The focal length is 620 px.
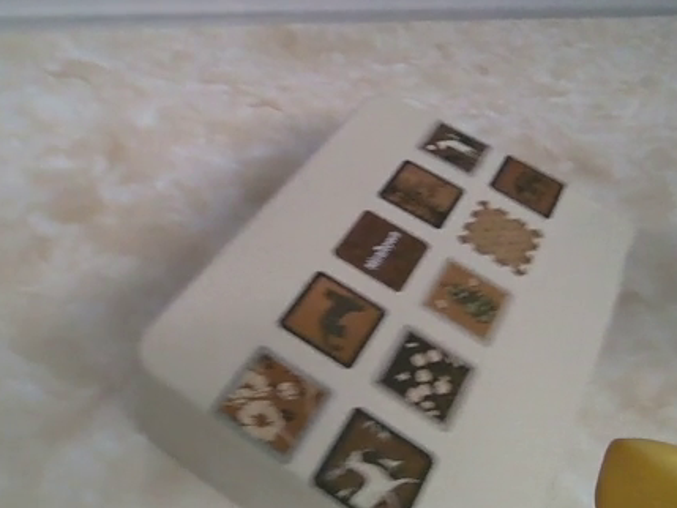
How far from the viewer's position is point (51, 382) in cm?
32.3

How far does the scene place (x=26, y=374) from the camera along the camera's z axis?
12.69 inches

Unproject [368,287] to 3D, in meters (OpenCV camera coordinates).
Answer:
(0.014, 0.016, 0.303)

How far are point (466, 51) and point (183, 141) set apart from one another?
311 mm

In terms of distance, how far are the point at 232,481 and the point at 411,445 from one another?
0.288 feet

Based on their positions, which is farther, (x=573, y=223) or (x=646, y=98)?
(x=646, y=98)

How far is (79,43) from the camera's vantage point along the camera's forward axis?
50.1 cm

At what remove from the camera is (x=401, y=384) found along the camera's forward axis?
10.85 inches

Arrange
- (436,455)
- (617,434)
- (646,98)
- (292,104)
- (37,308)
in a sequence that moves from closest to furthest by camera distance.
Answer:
(436,455) → (37,308) → (617,434) → (292,104) → (646,98)

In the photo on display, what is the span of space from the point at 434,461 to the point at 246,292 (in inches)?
4.29

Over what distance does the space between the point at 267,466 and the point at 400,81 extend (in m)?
0.404

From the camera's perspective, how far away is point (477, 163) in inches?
14.89

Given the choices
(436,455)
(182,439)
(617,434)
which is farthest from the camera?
(617,434)

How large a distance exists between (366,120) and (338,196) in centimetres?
7.0

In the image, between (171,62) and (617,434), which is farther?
(171,62)

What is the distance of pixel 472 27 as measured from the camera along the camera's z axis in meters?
0.649

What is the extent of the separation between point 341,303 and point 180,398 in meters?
0.086

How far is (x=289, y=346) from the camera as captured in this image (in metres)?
0.275

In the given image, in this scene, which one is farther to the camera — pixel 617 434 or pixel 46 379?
pixel 617 434

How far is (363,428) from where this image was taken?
25.9 cm

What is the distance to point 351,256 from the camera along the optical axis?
1.027 ft

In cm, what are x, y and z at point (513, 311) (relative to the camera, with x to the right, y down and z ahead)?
(8.6, 2.8, 31.5)

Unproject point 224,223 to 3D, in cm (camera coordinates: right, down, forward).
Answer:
(-7.7, -2.1, 41.6)
